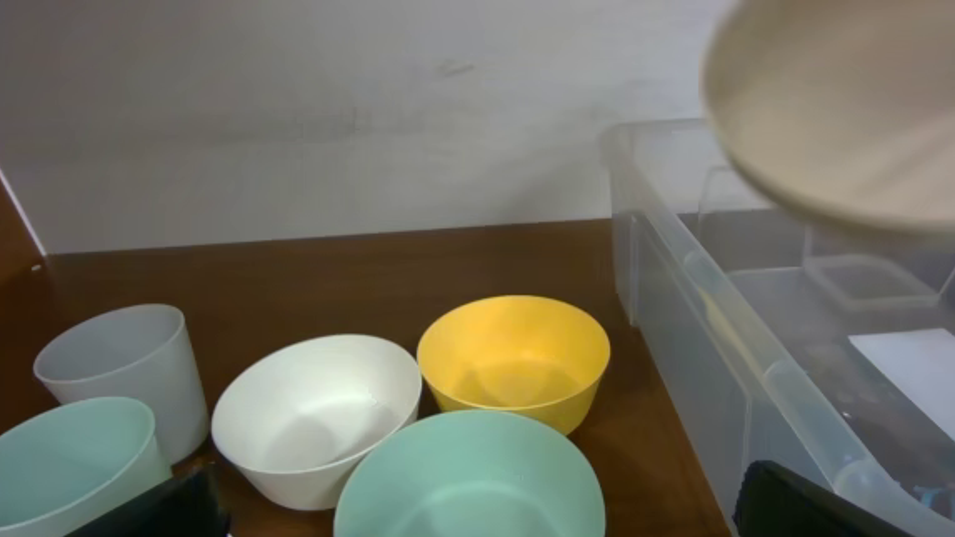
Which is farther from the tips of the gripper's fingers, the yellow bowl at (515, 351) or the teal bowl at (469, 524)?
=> yellow bowl
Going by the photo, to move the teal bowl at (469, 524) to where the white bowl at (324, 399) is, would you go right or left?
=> left
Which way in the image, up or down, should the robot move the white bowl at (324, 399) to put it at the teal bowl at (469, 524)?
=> down
